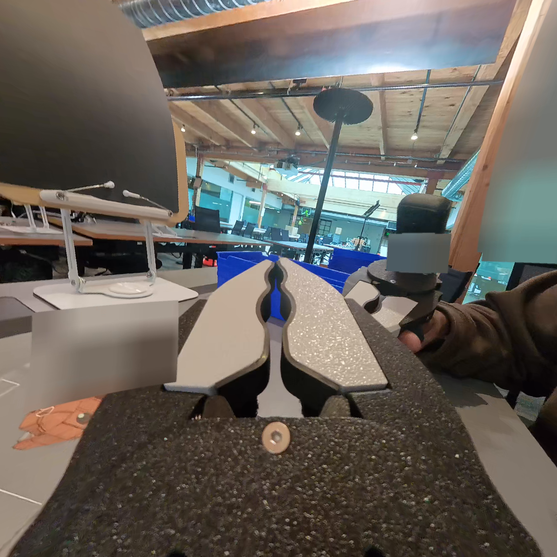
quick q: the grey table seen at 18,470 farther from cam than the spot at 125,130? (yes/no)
no

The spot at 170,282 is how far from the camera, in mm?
approximately 558 millimeters

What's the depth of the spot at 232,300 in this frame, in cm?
approximately 9.4 centimeters

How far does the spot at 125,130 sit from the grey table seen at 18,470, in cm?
approximately 51.1 centimeters

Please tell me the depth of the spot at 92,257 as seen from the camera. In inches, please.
approximately 71.3 inches

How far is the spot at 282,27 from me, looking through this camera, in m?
approximately 2.161 meters

